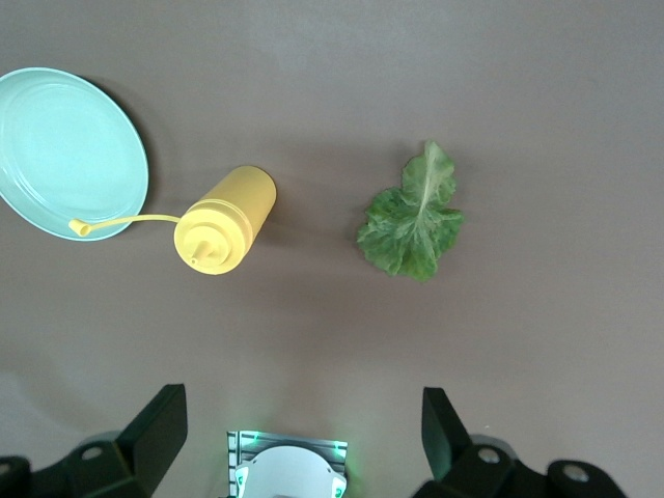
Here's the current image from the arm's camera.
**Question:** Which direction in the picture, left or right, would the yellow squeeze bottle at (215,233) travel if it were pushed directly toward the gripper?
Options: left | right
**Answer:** right

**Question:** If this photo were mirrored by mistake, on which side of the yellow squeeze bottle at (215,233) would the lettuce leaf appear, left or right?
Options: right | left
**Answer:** left

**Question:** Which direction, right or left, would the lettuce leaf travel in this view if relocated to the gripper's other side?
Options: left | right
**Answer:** left

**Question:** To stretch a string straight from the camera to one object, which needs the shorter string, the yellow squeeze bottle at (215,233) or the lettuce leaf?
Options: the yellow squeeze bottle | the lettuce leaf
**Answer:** the yellow squeeze bottle

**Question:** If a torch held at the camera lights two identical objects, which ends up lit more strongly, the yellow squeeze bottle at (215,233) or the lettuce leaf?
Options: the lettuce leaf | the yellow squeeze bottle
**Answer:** the yellow squeeze bottle

